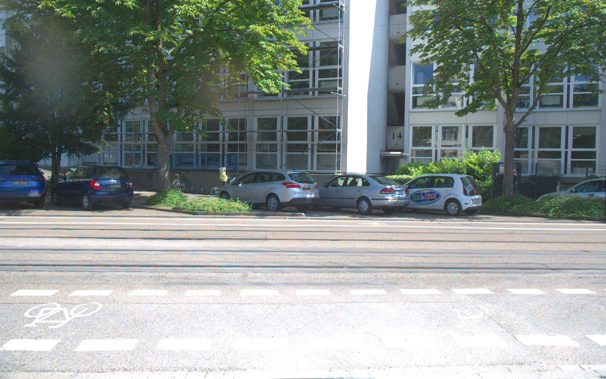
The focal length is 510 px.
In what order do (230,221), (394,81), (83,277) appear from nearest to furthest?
1. (83,277)
2. (230,221)
3. (394,81)

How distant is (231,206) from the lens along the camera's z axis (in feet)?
55.7

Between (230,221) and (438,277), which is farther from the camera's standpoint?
(230,221)

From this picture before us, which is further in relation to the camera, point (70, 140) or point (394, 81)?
point (394, 81)

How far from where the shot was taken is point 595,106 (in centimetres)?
2973

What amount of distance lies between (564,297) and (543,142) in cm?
3184

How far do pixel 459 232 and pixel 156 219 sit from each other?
8.62m

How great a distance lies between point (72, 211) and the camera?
1722cm

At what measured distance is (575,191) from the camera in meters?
20.0

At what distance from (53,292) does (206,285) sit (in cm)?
189

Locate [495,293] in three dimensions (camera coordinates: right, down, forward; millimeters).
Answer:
(2433, 1327, 6611)

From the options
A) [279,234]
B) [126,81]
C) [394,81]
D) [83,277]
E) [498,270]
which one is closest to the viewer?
[83,277]

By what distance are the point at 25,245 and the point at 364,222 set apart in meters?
8.87

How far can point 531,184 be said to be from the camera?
2461 centimetres

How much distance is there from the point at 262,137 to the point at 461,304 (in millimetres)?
23806

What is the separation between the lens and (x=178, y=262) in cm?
822

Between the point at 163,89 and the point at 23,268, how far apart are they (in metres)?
12.7

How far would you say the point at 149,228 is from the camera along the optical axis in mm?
12792

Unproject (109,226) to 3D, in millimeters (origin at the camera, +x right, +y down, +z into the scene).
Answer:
(-5091, 983, 13086)

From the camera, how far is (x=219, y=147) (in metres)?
29.2

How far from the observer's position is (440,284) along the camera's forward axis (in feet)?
23.3

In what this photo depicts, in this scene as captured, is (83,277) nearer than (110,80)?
Yes

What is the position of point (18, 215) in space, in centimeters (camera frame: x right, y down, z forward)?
(-905, 87, 1593)
